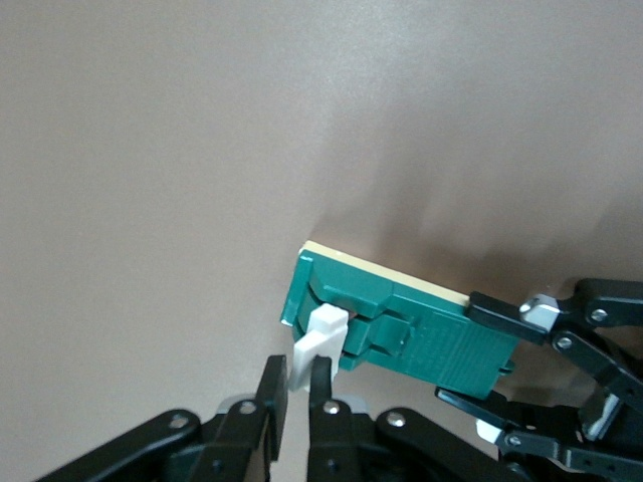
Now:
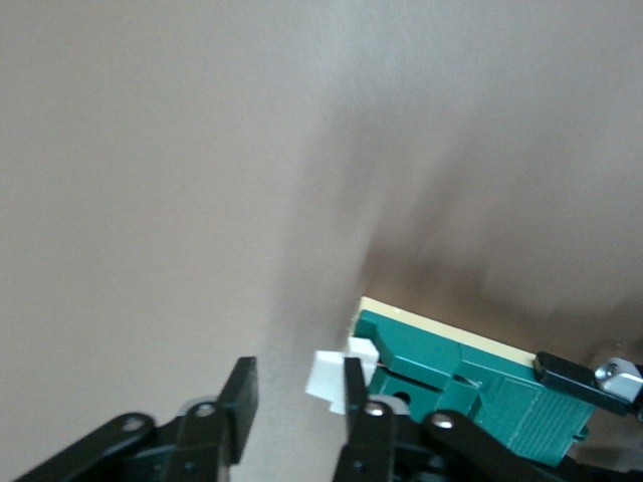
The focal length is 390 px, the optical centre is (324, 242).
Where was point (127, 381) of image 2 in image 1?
[87, 329]
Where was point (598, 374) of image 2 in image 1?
[523, 308]
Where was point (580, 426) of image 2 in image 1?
[505, 359]
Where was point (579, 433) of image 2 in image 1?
[504, 366]
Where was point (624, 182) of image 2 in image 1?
[549, 124]
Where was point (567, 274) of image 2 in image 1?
[498, 216]
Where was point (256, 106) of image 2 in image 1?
[203, 52]
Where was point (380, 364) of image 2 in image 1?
[311, 292]
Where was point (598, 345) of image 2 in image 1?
[529, 287]
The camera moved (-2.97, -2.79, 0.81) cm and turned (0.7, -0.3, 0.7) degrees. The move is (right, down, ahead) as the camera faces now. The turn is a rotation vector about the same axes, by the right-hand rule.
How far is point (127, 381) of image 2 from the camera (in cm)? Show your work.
In image 1: (87, 329)
Lens distortion: small
Without the rotation = (87, 329) rotated by (-0.7, 0.3, -0.7) degrees = (90, 337)
Disparity in y = 337 - 381 = -44 px
Pixels from centre = 337 - 242 = 95 px
Depth = (focal length * move down - pixels from centre * move ahead) / disparity = (390 * (-2.79) - 95 * 0.81) / (-44) = (-1088.1 - 76.95) / (-44) = -1165.05 / (-44) = 26.5 cm
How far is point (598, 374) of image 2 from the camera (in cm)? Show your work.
In image 1: (523, 308)
Lens distortion: small
Without the rotation = (523, 308) rotated by (-0.7, 0.3, -0.7) degrees = (527, 311)
Disparity in x = 527 - 598 = -71 px
Pixels from centre = 527 - 324 = 203 px
Depth = (focal length * move right - pixels from centre * move ahead) / disparity = (390 * (-2.97) - 203 * 0.81) / (-71) = (-1158.3 - 164.43) / (-71) = -1322.73 / (-71) = 18.6 cm
